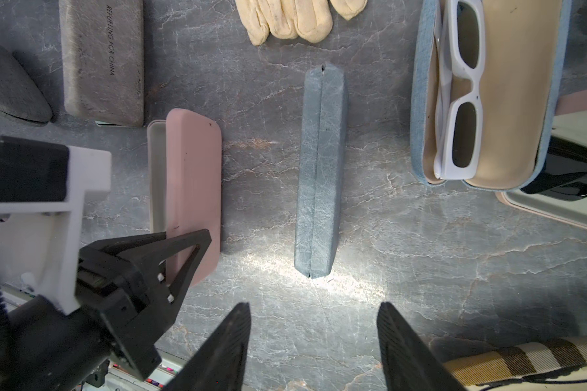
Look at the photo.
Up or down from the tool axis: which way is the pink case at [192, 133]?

up

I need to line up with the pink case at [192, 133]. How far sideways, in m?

left 0.114 m

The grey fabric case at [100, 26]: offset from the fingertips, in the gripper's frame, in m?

left 0.222 m, then up 0.129 m, then forward 0.213 m

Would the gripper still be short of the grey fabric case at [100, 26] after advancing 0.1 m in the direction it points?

yes

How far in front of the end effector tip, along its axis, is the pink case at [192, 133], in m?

0.148 m

